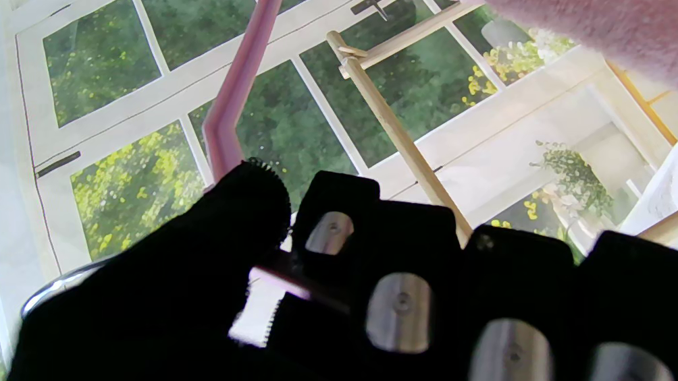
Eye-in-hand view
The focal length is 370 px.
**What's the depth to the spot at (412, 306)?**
6.2 cm

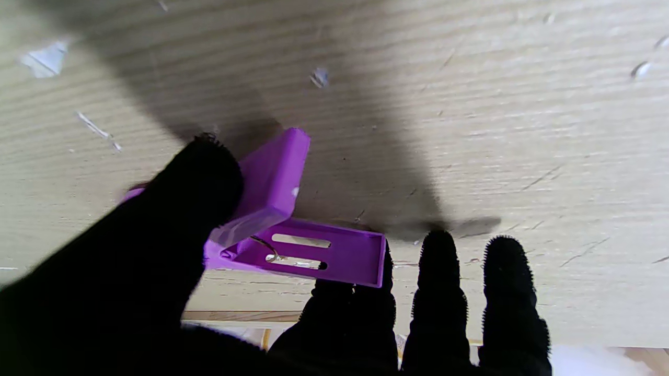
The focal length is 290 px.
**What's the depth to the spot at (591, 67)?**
6.9 cm

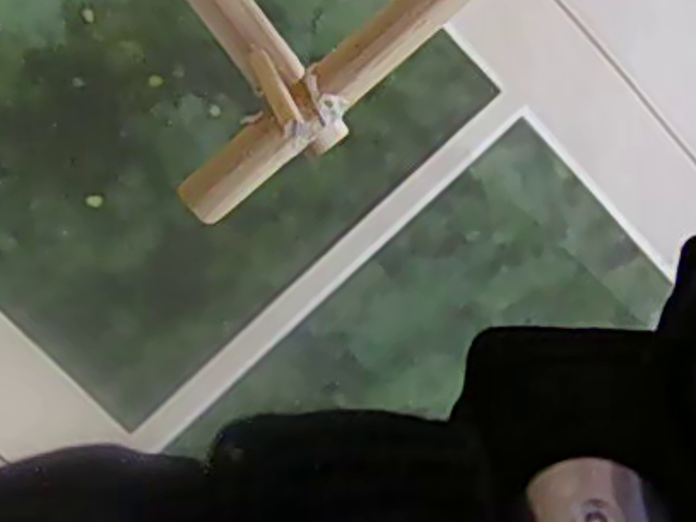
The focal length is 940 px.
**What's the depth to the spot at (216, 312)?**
41.2 cm

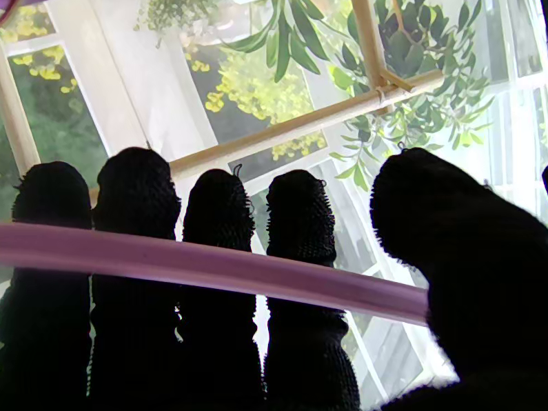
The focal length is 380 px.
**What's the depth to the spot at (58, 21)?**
36.0 cm

